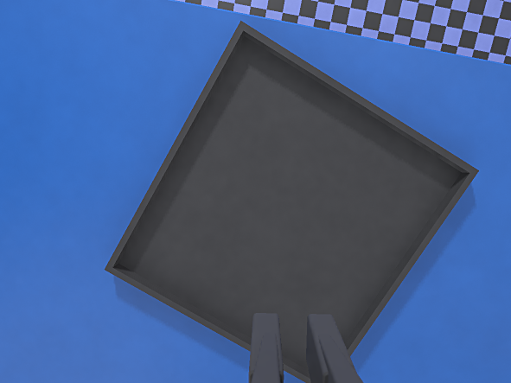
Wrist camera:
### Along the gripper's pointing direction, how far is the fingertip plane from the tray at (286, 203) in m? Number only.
0.249

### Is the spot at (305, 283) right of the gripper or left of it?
right

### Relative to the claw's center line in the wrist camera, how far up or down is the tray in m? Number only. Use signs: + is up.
0.012

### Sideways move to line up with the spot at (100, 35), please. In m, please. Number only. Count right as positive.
-0.173

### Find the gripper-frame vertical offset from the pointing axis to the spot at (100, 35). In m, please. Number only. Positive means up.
0.180

